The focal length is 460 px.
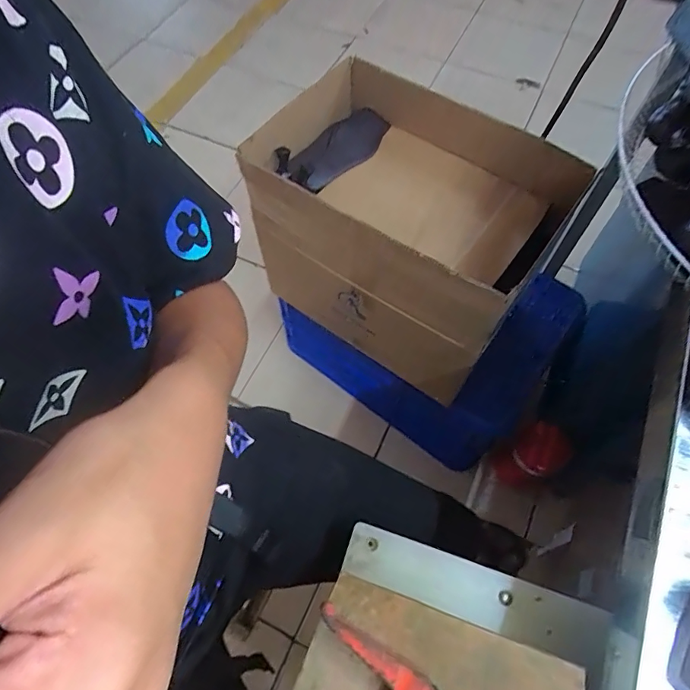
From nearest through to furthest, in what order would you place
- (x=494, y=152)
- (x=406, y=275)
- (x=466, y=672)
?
(x=466, y=672), (x=406, y=275), (x=494, y=152)

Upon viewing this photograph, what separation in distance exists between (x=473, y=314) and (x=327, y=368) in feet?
2.001

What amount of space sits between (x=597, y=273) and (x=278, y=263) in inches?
36.69

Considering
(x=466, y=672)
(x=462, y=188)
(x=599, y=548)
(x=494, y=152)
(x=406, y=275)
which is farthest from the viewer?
(x=599, y=548)

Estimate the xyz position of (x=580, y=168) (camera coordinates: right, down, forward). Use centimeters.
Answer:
(35.2, -26.5, 69.6)

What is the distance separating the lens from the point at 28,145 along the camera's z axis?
0.652 feet

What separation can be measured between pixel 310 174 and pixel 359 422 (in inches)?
26.87

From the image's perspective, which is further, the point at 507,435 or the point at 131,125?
the point at 507,435

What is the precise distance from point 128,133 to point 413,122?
0.638 meters

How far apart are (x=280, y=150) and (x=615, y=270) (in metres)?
0.993

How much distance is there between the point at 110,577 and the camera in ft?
0.381

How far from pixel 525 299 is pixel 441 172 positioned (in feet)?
1.176

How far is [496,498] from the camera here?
42.12 inches

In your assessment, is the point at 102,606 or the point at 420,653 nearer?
the point at 102,606

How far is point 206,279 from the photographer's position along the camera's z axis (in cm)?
32.9

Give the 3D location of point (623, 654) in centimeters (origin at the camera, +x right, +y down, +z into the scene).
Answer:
(23.1, 25.7, 38.6)

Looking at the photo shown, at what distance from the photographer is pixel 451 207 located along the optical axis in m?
0.881

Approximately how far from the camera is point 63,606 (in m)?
0.110

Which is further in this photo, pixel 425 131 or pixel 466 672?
pixel 425 131

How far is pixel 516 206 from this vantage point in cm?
81.7

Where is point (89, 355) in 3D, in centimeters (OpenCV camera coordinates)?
(-13.4, 0.5, 24.4)

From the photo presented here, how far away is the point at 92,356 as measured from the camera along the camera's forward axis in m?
0.246

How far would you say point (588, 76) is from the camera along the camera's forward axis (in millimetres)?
1401
